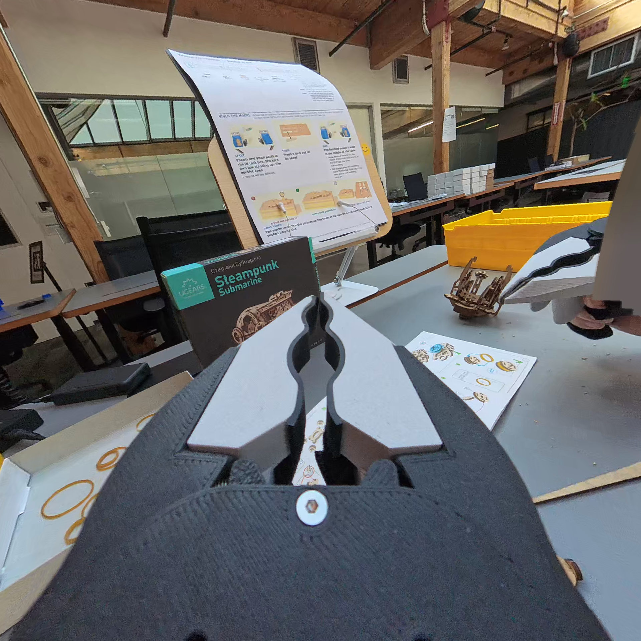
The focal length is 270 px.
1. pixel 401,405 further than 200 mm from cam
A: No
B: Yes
A
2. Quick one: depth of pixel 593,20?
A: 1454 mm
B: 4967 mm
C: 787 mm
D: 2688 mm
B
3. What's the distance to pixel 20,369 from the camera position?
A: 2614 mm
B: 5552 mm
A
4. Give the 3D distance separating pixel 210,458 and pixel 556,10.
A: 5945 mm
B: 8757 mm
B
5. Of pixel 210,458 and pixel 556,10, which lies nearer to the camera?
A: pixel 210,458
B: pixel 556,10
A
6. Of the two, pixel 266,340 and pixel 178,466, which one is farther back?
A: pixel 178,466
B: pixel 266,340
B
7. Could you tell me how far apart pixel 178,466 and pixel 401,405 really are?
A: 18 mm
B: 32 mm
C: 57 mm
C
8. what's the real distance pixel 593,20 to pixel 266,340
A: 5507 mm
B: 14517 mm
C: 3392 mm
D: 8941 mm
D
